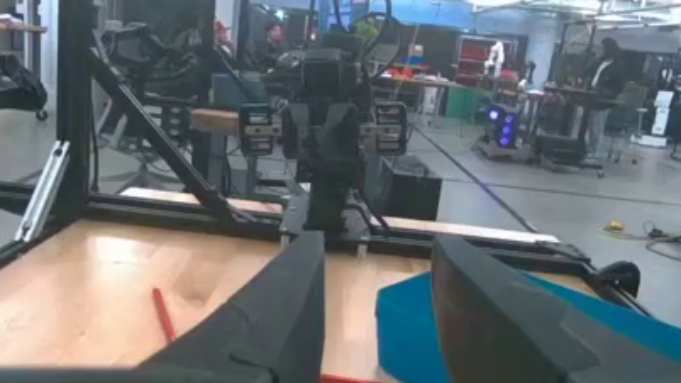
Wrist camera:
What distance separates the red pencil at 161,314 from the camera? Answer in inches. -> 21.1
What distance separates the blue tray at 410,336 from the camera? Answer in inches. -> 18.0
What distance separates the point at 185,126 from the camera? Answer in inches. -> 86.1
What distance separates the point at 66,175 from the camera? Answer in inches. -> 29.4
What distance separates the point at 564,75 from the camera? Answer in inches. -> 197.7
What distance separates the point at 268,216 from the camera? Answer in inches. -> 32.6
